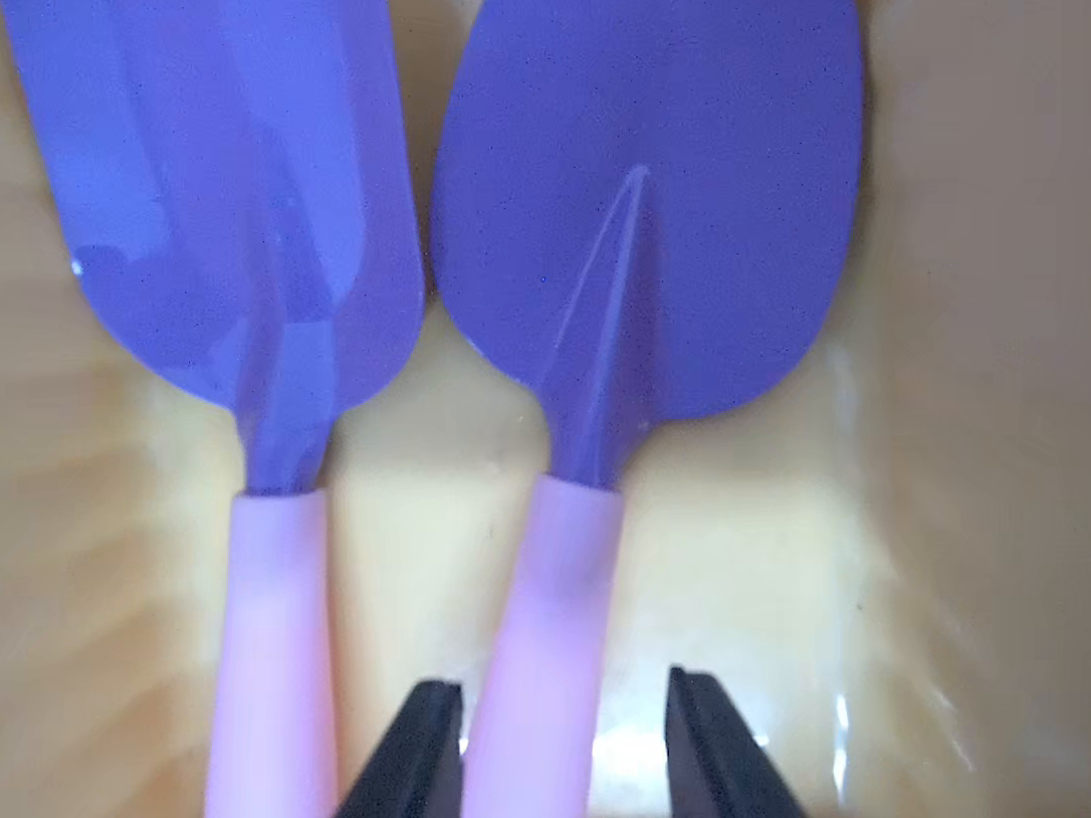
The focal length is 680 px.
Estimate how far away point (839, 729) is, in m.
0.131
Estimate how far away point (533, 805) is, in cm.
11.1
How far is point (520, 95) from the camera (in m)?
0.117
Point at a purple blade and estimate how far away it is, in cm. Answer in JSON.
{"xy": [653, 132], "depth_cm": 11.5}
